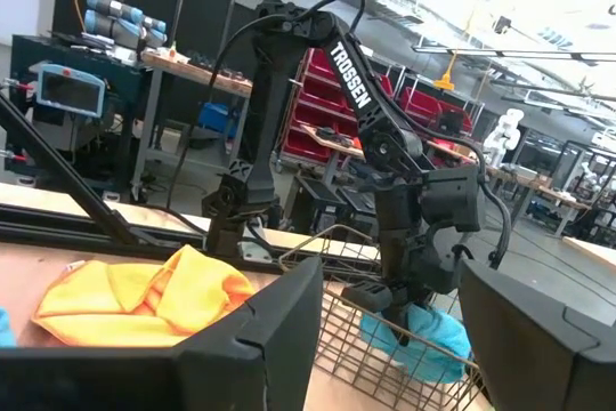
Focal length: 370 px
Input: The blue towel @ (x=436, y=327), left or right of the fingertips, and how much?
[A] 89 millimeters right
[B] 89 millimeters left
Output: A
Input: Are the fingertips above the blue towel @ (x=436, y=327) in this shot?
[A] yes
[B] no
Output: A
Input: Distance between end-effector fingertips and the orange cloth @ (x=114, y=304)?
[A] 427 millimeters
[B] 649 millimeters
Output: A
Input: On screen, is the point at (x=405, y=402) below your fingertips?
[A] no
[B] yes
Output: B
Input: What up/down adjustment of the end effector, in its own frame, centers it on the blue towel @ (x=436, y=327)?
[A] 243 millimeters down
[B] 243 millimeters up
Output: A
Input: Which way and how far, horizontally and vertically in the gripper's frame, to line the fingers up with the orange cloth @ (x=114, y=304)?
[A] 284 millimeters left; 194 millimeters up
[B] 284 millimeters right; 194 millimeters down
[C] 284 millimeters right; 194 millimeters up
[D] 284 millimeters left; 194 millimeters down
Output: D
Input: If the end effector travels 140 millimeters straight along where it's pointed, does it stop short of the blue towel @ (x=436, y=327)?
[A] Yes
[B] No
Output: A
